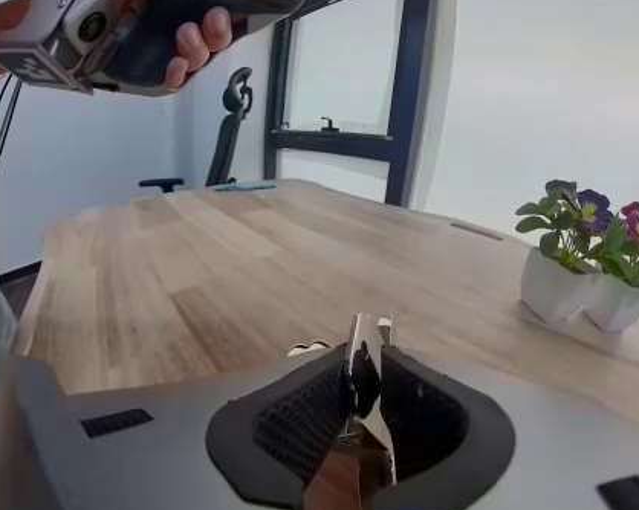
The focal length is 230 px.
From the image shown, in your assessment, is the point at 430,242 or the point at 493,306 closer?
the point at 493,306

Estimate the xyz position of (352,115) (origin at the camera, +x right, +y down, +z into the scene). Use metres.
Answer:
(0.139, -0.660, 0.964)

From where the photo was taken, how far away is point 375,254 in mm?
326

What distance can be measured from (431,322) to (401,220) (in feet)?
1.021

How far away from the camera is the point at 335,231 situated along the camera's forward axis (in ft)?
1.309

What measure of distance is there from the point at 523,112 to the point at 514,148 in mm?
134

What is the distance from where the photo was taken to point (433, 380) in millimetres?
66

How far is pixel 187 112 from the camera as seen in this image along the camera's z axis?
148.2 cm

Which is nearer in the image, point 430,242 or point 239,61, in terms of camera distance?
point 430,242

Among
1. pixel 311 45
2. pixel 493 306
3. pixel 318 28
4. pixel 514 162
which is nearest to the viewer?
pixel 493 306

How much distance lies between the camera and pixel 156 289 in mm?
233

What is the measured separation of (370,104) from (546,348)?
1.055 meters

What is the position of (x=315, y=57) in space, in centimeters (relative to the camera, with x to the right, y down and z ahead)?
(-5.8, -104.5, 98.4)

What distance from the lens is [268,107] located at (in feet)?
4.095

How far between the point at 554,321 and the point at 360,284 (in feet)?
0.772

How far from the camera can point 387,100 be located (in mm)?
813

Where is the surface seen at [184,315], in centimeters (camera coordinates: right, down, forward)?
(-12.6, 5.7, 20.3)

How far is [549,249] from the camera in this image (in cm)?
15.6

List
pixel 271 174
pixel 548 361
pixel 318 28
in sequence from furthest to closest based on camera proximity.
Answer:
pixel 271 174, pixel 318 28, pixel 548 361

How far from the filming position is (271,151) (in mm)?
1380

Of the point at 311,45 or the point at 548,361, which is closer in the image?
the point at 548,361

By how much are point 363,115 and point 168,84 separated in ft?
3.307

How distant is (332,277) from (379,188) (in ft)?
2.645
